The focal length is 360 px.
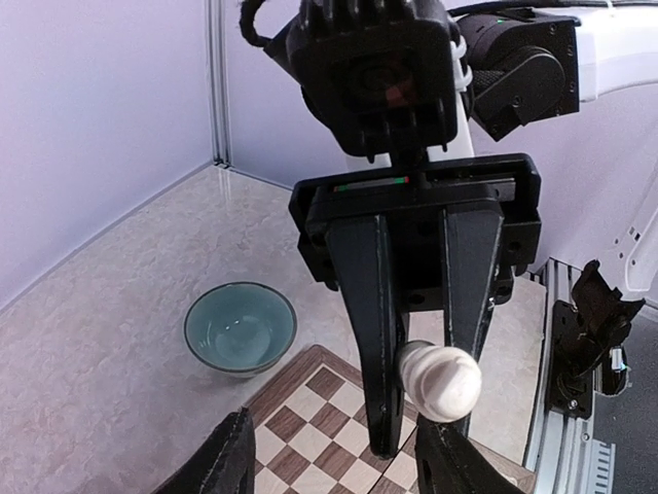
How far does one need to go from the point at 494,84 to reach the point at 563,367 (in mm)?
408

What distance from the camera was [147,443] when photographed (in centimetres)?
30.8

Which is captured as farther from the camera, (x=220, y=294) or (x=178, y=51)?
(x=178, y=51)

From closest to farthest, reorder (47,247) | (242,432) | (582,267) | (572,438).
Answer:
(242,432)
(572,438)
(47,247)
(582,267)

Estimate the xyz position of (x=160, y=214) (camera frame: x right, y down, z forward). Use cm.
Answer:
(-30.6, -6.0, 60.8)

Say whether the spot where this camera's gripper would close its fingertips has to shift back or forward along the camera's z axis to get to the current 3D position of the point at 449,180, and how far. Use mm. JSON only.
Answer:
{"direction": "forward", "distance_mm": 34}

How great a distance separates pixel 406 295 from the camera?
0.460 ft

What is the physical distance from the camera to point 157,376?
37.0 cm

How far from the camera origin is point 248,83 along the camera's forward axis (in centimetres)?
69.8

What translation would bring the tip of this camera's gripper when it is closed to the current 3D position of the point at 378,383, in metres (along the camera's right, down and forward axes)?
(0.013, -0.011, 0.006)

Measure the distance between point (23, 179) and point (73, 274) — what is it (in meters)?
0.172

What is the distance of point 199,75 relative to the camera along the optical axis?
66.9cm

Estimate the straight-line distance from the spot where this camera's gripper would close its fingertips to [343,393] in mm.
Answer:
277

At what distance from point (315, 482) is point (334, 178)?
27.2 centimetres

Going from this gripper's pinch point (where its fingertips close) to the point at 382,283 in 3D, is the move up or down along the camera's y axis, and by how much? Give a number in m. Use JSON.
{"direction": "up", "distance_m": 0.040}

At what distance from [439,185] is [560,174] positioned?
52.1 cm

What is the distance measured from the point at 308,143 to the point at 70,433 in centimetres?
64.0

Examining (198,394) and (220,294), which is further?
(220,294)

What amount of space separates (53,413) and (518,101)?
0.517m

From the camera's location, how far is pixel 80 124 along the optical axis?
472 millimetres

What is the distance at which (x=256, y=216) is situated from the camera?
0.620 m

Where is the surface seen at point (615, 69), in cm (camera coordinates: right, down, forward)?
(17.3, -10.8, 15.4)

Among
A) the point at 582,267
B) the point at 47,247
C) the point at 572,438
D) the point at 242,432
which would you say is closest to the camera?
the point at 242,432

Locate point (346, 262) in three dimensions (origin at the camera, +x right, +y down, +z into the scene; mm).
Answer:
(5, 5, 118)

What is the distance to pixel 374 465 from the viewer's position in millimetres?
293

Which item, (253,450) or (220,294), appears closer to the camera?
(253,450)

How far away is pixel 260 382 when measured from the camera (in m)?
0.382
